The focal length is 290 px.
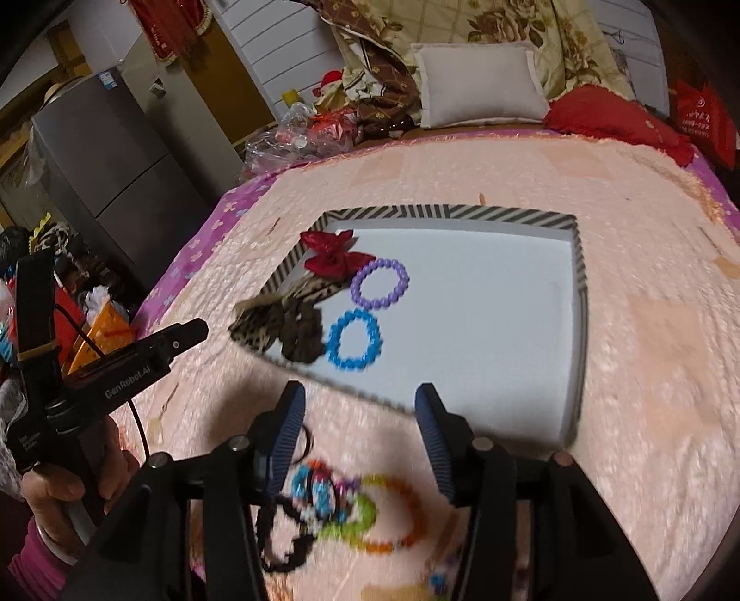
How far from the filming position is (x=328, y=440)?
219mm

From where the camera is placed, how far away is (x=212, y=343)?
36.8 cm

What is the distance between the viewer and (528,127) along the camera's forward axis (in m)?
0.534

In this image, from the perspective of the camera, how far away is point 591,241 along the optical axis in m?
0.227

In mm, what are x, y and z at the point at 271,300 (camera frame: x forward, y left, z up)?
(299, 93, 17)

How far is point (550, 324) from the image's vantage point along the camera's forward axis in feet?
0.654

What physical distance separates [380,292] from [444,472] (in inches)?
9.18

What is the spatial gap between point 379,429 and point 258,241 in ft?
1.430

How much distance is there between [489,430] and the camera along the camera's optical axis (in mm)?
175

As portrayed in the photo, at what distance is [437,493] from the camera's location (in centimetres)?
16.3

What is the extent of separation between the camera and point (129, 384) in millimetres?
111

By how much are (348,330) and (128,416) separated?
418 millimetres

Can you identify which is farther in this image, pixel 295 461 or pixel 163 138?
pixel 163 138

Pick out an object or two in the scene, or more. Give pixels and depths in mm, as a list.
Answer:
- striped tray [576,259]: 201 mm

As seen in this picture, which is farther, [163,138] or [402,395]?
[163,138]

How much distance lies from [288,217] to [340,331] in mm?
342

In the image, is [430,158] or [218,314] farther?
[430,158]

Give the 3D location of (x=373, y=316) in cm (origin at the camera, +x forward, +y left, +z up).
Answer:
(27.3, -1.6, 0.0)
